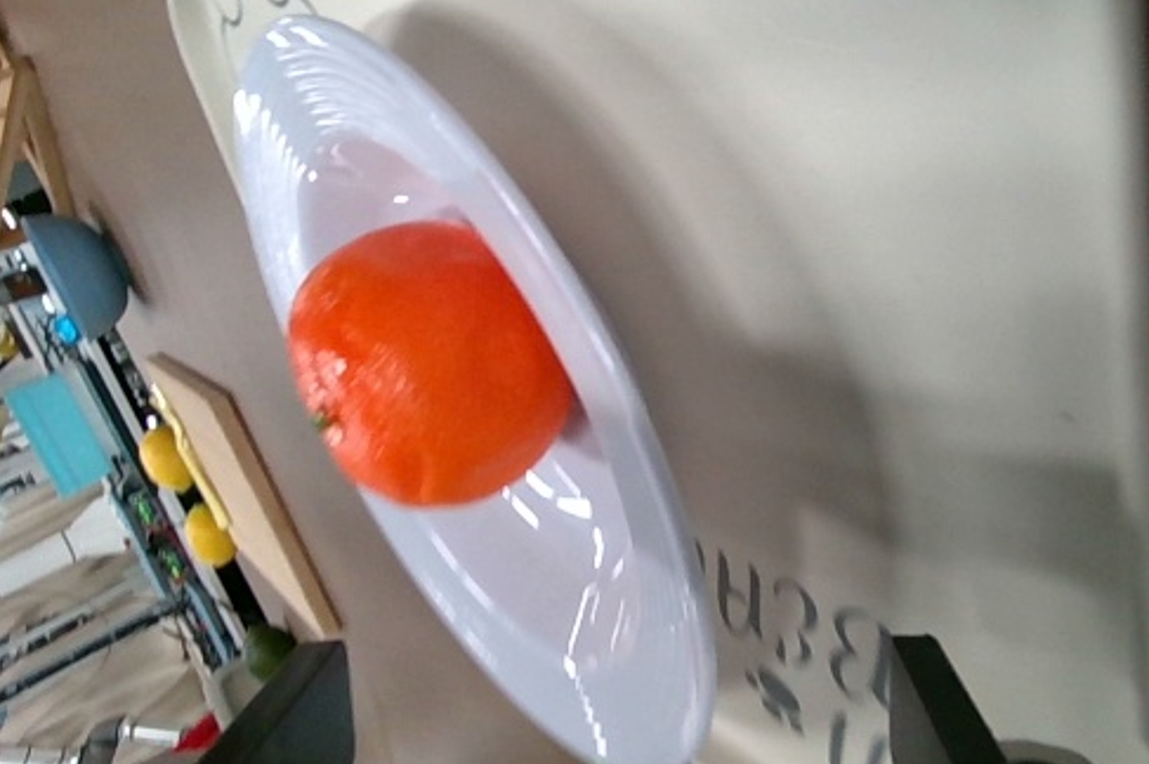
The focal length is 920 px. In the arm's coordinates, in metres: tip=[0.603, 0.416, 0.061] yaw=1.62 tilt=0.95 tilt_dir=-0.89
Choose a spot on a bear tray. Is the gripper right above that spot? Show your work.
Bear tray: pixel (867, 102)
Going straight down, the gripper lands at: (827, 496)
Error right in the image ≈ -0.001 m
Error up in the image ≈ 0.087 m
Image right, in the arm's axes = (cos(yaw), sin(yaw)) = (cos(1.62), sin(1.62)) = (-0.049, 0.999)
Image up, in the arm's axes = (-sin(yaw), cos(yaw)) = (-0.999, -0.049)
Move = error right · image right + error up · image up = -0.001 · (-0.049, 0.999) + 0.087 · (-0.999, -0.049) = (-0.087, -0.005) m
Target = tip + move = (0.603, 0.416) + (-0.087, -0.005) = (0.516, 0.411) m
Distance to move = √((-0.087)² + (-0.005)²) = 0.087 m
Lined up (within 0.02 m)? 0.087 ≥ 0.02, so no
